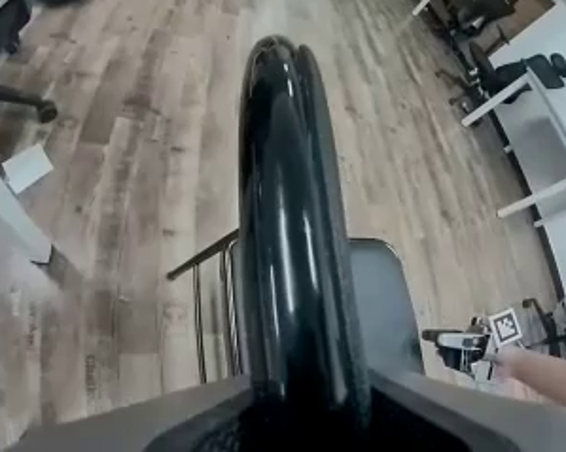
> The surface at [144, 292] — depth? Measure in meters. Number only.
0.752
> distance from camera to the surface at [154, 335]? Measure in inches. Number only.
28.4
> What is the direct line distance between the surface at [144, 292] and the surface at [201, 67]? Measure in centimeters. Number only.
93.1
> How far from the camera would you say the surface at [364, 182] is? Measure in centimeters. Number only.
129.1
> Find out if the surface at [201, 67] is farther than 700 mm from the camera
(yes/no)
yes
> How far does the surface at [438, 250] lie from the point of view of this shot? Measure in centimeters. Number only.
134.6
